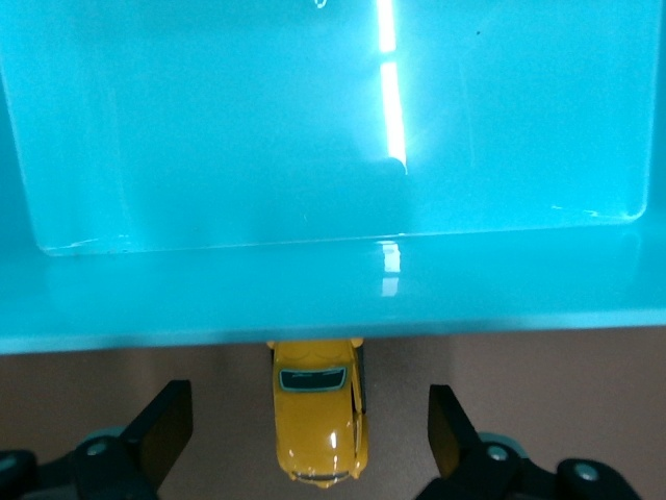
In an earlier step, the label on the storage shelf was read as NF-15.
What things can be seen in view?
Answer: A blue plastic container, a yellow toy car and the two dark fingers of a gripper are in view, on a brownish surface.
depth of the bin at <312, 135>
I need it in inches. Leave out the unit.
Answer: 7.5
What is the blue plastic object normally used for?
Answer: It is normally used for holding or storing things.
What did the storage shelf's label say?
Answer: The storage shelf's label said NF-15.
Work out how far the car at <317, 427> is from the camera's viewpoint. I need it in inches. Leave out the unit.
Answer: 7.1
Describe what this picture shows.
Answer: A gripper's view looks down on a yellow toy car between its two black fingers, right beside a shiny blue container on a brownish surface.
